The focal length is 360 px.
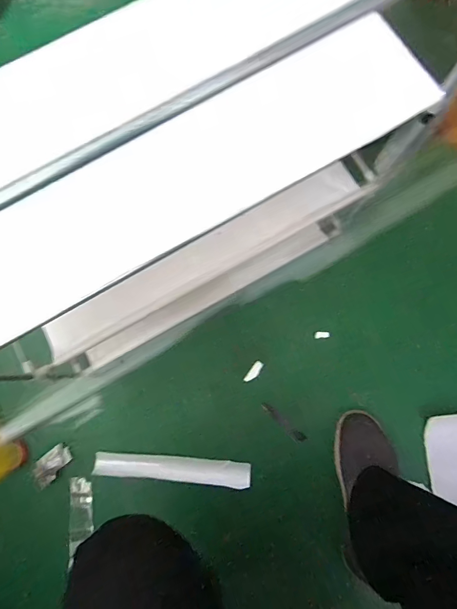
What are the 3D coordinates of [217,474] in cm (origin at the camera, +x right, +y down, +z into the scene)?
(-2.0, 30.9, 65.9)

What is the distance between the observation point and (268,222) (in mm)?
600

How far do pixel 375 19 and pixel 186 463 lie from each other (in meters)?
0.71

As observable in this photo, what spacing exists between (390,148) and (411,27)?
2.339 feet

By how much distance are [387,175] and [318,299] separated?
0.988 feet

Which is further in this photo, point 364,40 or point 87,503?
point 87,503

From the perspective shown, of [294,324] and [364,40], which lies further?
[294,324]

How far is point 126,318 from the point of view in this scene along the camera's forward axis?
22.27 inches

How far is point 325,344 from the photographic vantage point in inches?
30.68

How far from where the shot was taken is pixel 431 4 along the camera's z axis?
2.985 ft

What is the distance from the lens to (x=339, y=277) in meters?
0.76

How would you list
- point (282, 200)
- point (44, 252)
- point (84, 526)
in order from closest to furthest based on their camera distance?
point (44, 252) → point (282, 200) → point (84, 526)

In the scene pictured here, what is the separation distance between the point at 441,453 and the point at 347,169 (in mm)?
549

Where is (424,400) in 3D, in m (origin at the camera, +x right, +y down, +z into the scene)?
(0.393, 0.192, 0.726)

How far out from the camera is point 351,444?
2.153 ft

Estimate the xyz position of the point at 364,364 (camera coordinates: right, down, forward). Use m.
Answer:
(0.285, 0.125, 0.757)

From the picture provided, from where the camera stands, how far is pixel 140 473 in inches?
25.97

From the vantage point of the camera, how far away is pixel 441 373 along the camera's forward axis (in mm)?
743

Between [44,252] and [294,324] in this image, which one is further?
[294,324]

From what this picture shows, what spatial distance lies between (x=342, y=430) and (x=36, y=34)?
1219 mm

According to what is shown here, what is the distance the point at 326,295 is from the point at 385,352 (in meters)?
0.17

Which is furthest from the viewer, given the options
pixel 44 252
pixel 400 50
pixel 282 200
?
pixel 282 200

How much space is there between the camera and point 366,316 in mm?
768
